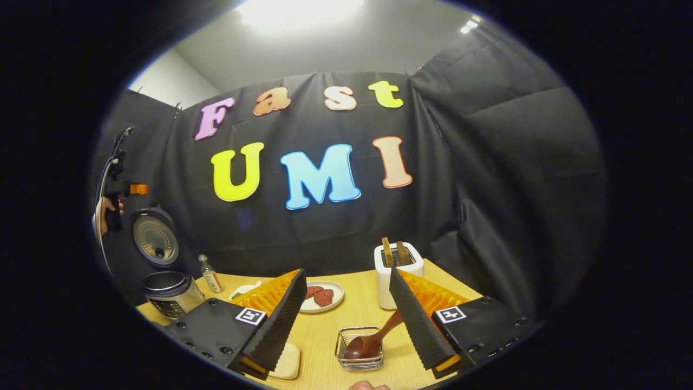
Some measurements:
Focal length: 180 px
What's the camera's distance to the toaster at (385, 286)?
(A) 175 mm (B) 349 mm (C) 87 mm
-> (B)
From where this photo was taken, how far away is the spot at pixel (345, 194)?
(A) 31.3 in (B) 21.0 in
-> (A)
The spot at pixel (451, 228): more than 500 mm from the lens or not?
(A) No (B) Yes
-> (B)
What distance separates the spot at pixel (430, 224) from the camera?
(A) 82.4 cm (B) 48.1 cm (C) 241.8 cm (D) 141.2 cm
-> (A)
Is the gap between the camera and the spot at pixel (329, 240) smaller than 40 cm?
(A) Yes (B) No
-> (B)
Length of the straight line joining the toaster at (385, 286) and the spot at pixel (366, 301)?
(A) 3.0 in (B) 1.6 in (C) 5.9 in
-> (C)
